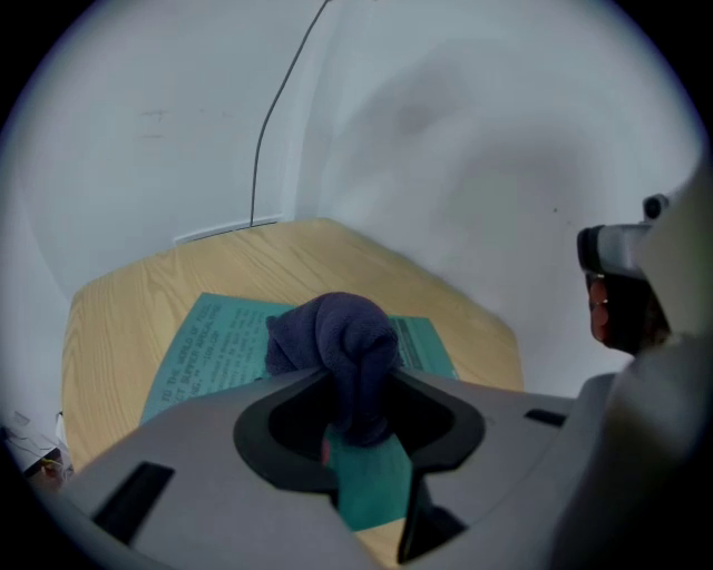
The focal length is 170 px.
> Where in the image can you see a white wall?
(468, 145)
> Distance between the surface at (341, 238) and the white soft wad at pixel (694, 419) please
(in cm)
not in view
